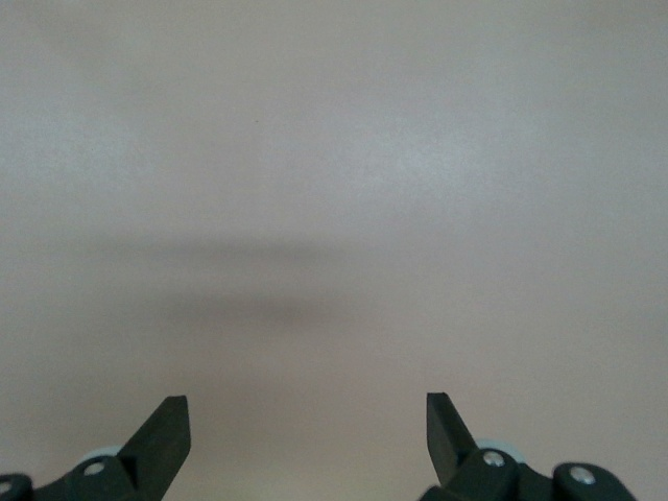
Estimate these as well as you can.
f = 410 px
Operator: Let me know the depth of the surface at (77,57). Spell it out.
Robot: twenty-three inches
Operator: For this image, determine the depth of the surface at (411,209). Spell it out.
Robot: twenty-three inches
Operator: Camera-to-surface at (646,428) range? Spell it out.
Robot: twenty-four inches
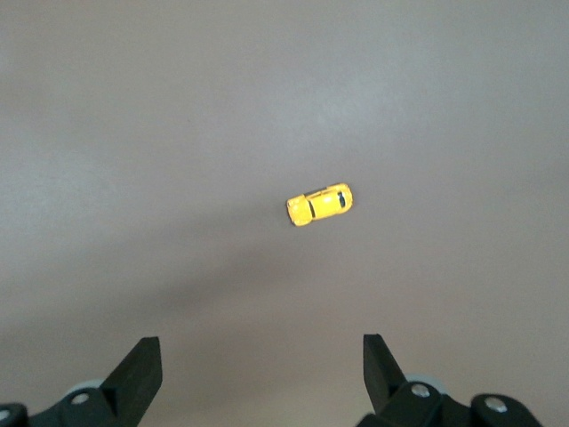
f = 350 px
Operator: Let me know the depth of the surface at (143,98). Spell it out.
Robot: twenty-two inches
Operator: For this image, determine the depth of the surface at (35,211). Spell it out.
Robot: twenty-three inches
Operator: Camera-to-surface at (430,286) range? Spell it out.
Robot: twenty-four inches
